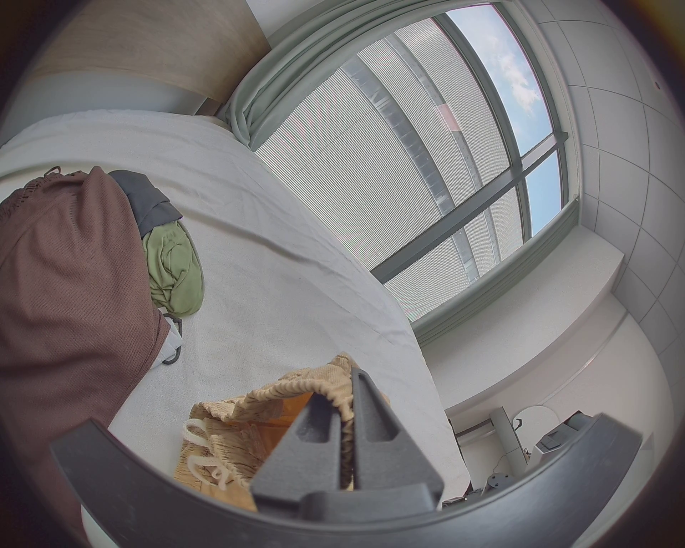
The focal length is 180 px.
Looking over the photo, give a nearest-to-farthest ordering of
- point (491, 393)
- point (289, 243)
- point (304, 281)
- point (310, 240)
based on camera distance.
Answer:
point (304, 281), point (289, 243), point (310, 240), point (491, 393)

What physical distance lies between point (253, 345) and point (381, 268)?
137.2 centimetres

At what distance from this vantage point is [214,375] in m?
0.198

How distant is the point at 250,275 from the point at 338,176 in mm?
1004

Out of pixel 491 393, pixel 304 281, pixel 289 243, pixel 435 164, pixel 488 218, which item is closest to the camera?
pixel 304 281

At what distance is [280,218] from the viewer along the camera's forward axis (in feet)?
2.175

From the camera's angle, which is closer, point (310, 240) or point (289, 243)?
point (289, 243)

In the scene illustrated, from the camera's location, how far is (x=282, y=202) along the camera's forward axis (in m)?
0.781

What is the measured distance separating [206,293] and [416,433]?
722 mm

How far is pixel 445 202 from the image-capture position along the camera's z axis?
131.2cm

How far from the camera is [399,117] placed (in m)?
0.920

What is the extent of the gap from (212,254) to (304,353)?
26.8cm

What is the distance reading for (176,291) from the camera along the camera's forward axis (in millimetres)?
194

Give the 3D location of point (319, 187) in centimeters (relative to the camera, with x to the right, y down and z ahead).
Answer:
(-14.5, -57.6, 114.8)

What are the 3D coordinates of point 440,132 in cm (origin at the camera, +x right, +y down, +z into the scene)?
(68.7, -98.3, 98.2)

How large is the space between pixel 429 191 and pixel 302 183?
0.934 metres

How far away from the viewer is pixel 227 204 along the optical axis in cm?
42.7

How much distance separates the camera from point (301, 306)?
0.456 meters

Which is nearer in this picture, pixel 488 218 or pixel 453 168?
pixel 453 168

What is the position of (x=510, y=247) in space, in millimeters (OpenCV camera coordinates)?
(1794, -282, 1522)

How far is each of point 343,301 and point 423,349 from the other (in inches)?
70.99

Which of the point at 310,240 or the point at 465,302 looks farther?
the point at 465,302

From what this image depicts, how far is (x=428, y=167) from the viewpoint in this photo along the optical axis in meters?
1.135
